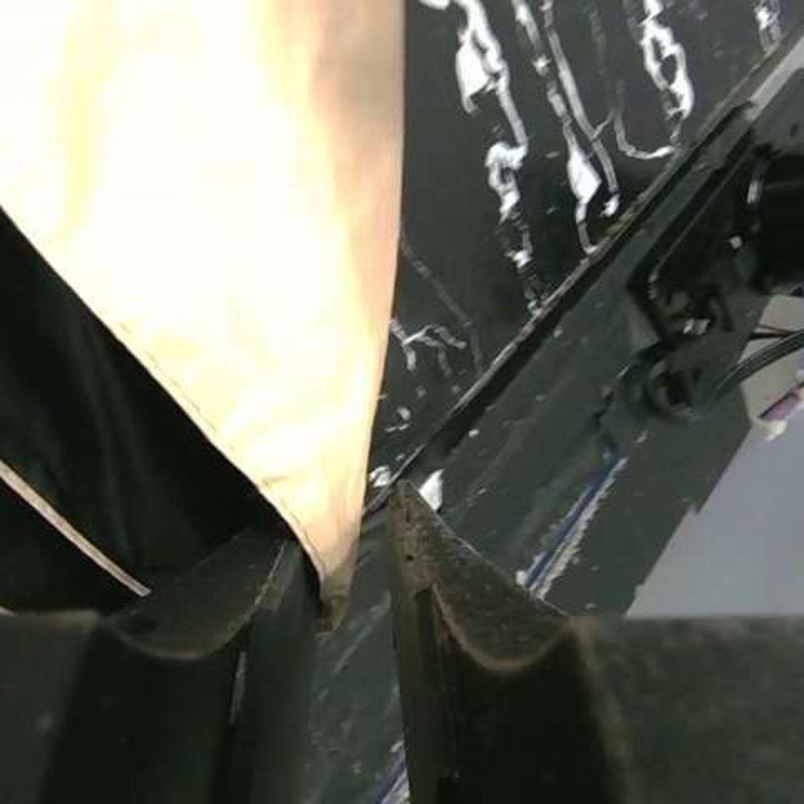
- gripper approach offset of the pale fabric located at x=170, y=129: 5.2 cm.
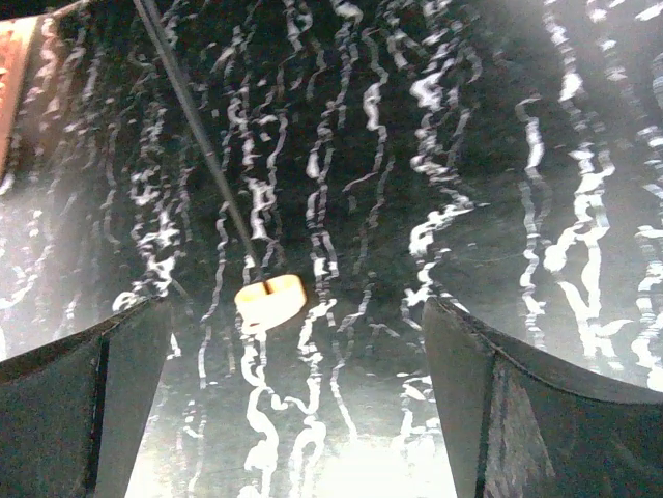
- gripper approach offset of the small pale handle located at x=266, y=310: 12.3 cm.
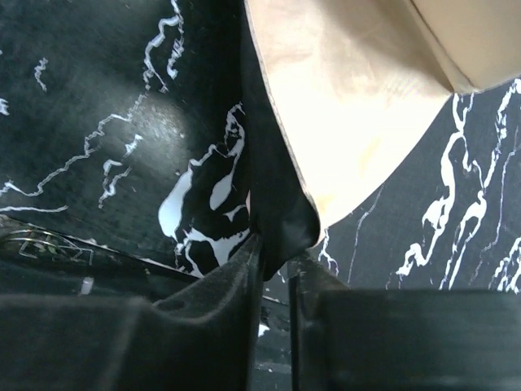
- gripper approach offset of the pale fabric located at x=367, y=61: 7.7 cm.
